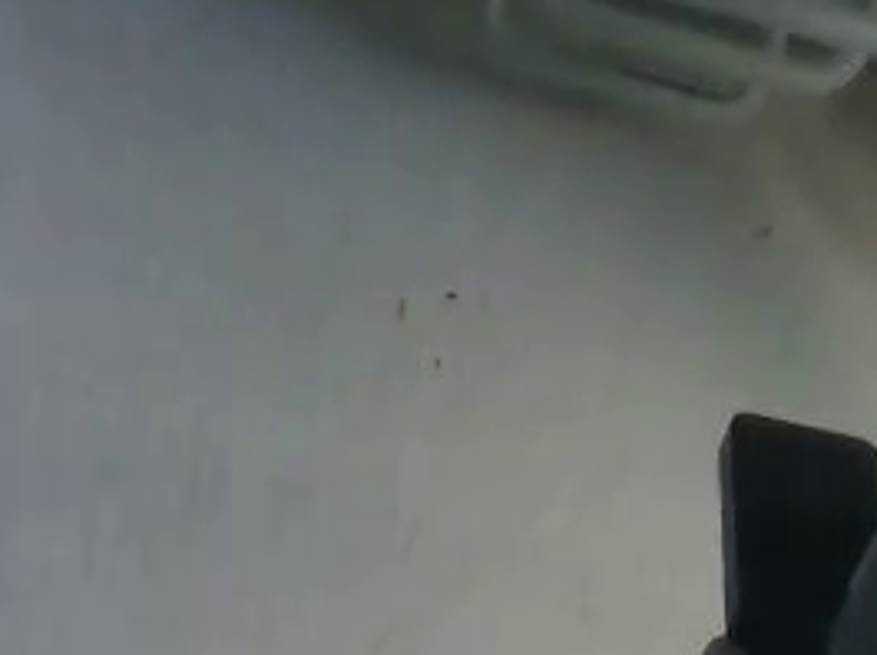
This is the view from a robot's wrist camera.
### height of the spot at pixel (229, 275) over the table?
0.0 inches.

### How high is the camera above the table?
20.2 inches.

